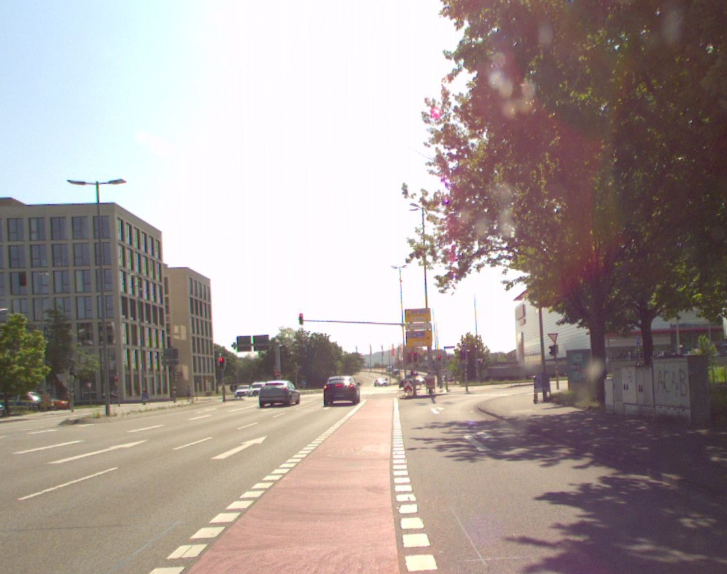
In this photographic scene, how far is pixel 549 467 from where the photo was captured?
378 inches

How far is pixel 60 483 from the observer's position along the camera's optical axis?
10.2m

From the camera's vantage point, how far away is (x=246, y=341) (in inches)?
2917

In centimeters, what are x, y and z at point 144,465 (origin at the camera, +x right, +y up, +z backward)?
(-397, -329, -1211)

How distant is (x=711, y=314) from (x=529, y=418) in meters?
20.7

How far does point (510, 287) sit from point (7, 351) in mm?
36190

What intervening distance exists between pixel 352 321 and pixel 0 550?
41463 mm

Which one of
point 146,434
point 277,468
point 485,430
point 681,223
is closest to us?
point 277,468

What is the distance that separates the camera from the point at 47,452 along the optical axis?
49.9 ft

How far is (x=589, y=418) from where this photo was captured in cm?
1776

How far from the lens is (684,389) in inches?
536

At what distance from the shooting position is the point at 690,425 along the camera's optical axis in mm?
13100

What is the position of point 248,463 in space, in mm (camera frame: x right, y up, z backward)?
(-2071, -3234, -11855)

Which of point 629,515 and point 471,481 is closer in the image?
point 629,515

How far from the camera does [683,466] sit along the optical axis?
823 cm

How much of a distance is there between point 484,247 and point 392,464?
16533 mm

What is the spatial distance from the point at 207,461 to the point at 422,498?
19.1 ft

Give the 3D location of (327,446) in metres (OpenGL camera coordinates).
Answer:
(-0.75, -3.56, -14.15)

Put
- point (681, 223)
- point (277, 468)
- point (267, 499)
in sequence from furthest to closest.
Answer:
point (681, 223) → point (277, 468) → point (267, 499)

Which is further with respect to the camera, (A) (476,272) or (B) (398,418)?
(A) (476,272)

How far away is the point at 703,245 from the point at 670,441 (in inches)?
161

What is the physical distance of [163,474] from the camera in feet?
35.1

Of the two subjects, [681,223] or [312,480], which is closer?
[312,480]
